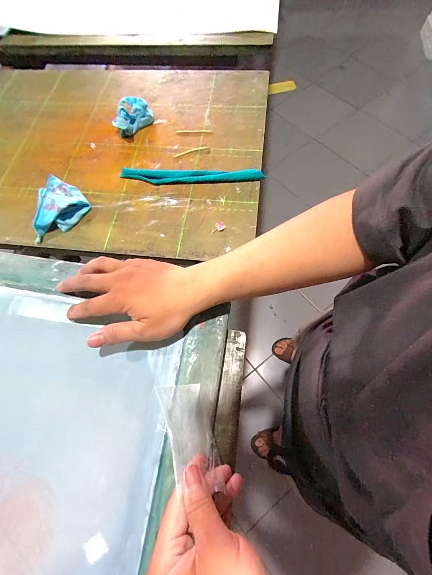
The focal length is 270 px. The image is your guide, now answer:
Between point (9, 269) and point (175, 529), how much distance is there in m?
0.30

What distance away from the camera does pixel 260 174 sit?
0.38m

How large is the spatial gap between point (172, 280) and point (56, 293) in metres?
0.14

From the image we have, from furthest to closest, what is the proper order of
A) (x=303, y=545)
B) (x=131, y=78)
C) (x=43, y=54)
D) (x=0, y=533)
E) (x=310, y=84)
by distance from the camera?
(x=310, y=84), (x=303, y=545), (x=43, y=54), (x=131, y=78), (x=0, y=533)

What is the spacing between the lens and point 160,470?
0.23m

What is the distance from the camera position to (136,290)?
0.25 meters

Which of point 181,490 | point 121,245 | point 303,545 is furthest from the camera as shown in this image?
point 303,545

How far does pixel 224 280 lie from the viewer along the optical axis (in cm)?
24.9

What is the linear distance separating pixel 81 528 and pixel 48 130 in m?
0.55

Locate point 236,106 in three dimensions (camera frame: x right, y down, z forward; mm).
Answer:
(34, -305, 453)

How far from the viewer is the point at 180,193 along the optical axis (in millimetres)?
388

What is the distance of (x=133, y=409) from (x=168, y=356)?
58 millimetres

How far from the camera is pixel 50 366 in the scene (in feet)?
0.88

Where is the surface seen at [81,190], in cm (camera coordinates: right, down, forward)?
(-20.1, -14.5, 40.3)

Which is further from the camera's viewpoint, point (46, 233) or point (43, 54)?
point (43, 54)

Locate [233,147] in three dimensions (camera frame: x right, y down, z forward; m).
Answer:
(0.027, -0.216, 0.415)

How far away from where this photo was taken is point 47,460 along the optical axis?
0.24m

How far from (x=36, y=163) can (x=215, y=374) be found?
1.412 ft

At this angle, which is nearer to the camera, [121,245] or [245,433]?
[121,245]

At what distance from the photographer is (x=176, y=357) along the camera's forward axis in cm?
27.2

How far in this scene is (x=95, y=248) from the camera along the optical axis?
14.31 inches

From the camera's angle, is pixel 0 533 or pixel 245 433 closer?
pixel 0 533

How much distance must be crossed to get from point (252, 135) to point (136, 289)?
0.33 meters
